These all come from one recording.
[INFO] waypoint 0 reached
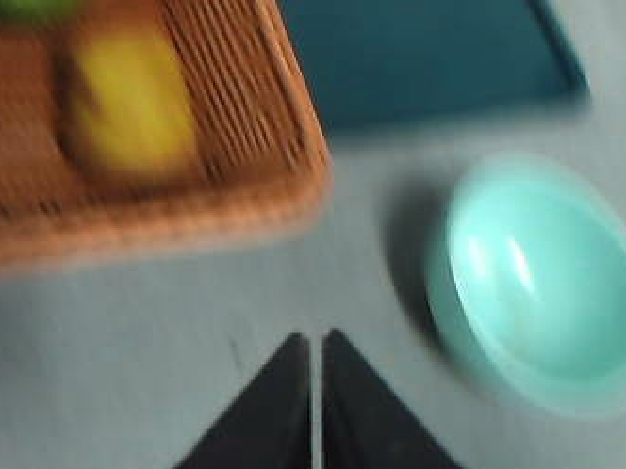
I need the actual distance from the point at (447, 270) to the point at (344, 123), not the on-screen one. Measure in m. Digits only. 0.112
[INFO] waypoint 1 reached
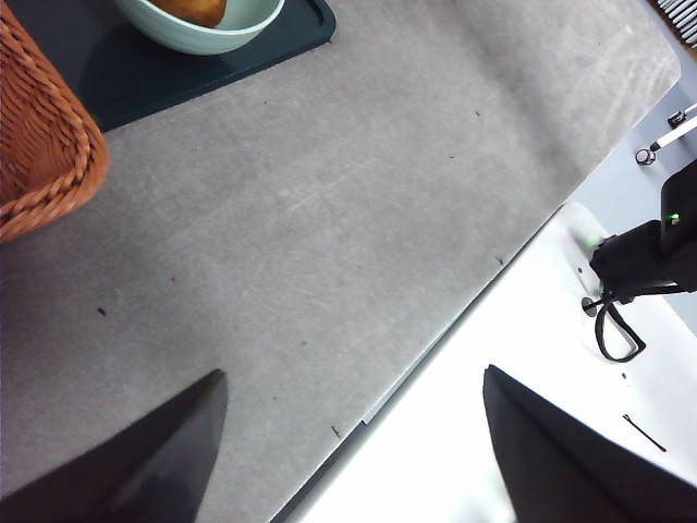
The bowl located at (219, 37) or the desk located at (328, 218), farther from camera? desk
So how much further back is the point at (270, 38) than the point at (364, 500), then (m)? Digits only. 0.092
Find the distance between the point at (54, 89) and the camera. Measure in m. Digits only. 0.249
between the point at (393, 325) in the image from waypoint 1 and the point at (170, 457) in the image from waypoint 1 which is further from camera point at (393, 325) in the image from waypoint 1
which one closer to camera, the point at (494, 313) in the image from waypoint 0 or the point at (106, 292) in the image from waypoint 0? point at (106, 292) in the image from waypoint 0
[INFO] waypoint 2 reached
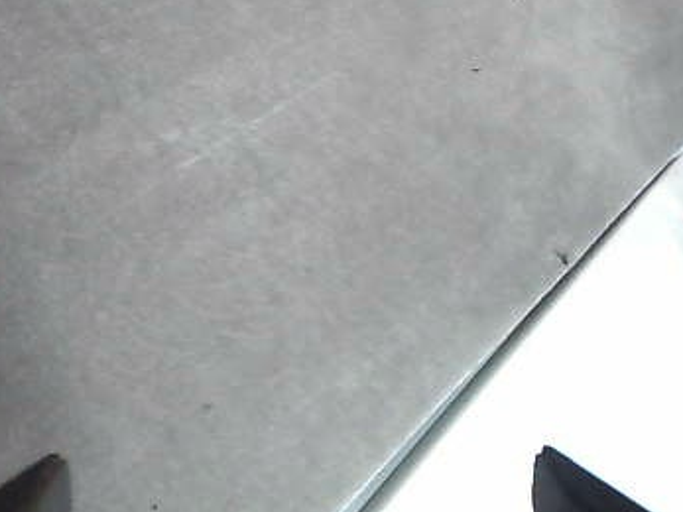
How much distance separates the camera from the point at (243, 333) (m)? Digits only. 0.348
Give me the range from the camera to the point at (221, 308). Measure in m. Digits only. 0.347
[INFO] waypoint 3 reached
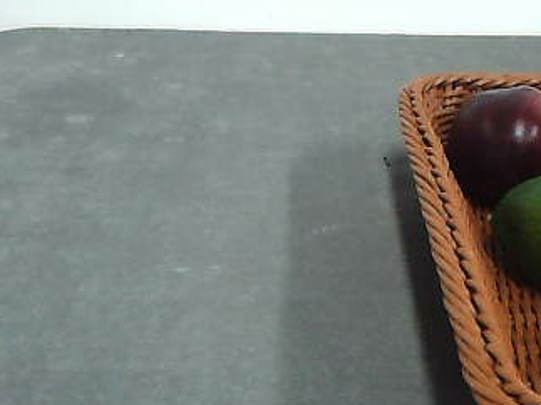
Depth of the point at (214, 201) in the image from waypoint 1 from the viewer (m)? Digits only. 0.337
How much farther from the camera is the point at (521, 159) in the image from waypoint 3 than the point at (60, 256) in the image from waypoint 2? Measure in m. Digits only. 0.059
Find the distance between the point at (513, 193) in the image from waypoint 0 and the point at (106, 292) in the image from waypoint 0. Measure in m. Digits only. 0.218
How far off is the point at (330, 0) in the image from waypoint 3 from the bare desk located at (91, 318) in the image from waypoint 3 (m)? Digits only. 0.443
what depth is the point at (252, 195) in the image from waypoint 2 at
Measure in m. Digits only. 0.372
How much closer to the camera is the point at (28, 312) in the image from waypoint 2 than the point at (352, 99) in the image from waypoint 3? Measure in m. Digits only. 0.262
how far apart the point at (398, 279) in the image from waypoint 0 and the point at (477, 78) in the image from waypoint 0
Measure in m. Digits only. 0.158
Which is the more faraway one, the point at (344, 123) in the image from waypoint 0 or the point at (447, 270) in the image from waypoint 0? point at (344, 123) in the image from waypoint 0
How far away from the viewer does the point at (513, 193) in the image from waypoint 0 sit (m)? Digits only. 0.457
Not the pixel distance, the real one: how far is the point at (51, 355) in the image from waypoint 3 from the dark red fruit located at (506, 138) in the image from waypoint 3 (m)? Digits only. 0.237
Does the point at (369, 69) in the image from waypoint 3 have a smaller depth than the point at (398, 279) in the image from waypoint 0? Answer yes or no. no
